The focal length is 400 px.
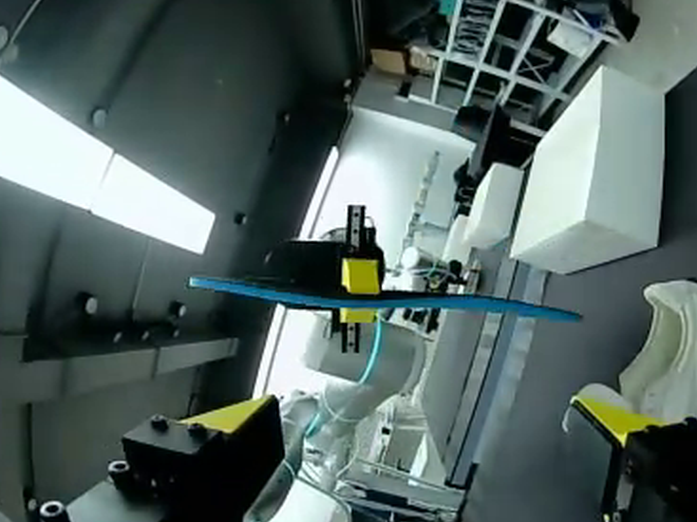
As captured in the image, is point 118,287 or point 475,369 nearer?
point 475,369

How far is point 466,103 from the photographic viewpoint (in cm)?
456.4

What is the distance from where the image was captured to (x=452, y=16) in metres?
3.07

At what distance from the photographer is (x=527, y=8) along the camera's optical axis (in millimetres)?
3153

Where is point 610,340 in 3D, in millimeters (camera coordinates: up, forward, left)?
(-136, 545, -425)

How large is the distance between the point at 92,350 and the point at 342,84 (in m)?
4.52

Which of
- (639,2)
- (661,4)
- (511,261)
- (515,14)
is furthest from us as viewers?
(515,14)

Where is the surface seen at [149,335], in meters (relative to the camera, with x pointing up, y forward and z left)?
(-0.657, 3.285, 1.846)

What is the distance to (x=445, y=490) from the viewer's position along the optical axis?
6.528ft

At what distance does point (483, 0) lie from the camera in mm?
2794

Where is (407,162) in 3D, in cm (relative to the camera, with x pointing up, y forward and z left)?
(128.3, 503.3, -74.1)

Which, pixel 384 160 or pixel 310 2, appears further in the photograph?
pixel 384 160

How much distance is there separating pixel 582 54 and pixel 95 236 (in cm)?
432.1

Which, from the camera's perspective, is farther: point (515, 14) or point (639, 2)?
point (515, 14)

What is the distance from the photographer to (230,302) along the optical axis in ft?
16.90

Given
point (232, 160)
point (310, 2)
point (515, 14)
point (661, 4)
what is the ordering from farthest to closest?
1. point (232, 160)
2. point (310, 2)
3. point (515, 14)
4. point (661, 4)

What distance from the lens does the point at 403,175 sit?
5013 millimetres

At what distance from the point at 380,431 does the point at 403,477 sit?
2.55 meters

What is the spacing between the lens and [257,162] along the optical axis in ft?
16.26

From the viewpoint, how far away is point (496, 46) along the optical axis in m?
3.75

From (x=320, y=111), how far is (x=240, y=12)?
2217mm

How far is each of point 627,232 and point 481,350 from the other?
102.8cm

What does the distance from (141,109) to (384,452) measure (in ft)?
13.91
